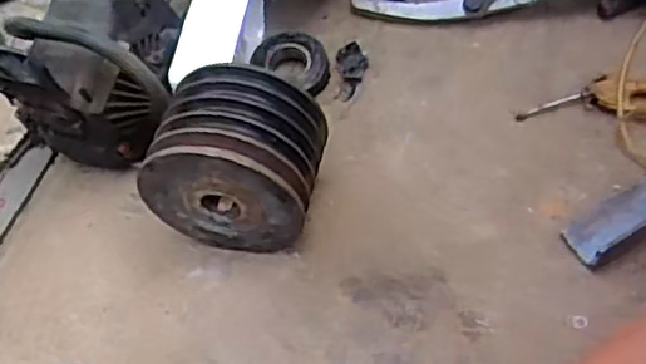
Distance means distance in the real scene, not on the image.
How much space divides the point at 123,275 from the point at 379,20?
1.606ft

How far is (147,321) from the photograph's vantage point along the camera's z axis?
94.3 centimetres

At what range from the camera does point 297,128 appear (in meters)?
0.872

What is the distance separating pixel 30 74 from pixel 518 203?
23.48 inches

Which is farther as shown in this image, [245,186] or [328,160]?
[328,160]

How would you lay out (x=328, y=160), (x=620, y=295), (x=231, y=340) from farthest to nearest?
(x=328, y=160)
(x=231, y=340)
(x=620, y=295)

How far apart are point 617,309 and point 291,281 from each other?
37.4 centimetres

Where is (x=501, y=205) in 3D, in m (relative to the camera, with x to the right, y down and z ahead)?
(0.212, 0.028, 0.901)

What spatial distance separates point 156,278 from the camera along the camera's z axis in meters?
0.982

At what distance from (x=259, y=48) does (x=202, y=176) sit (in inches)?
12.09

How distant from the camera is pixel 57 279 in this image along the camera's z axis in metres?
1.013

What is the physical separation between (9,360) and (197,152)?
0.376 metres

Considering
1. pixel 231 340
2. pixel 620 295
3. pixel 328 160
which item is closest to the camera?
pixel 620 295

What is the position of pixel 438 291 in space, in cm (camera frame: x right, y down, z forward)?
(13.3, 12.6, 87.3)

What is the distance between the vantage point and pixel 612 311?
2.640 feet

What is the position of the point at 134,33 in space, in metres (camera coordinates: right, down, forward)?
(-0.249, -0.197, 0.998)

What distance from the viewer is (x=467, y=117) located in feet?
3.173

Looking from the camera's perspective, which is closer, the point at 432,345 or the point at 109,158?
the point at 432,345

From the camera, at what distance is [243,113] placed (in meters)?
0.856

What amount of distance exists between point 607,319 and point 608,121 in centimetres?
23.8

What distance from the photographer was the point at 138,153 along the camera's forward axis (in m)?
1.035

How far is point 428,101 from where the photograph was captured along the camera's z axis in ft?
3.282
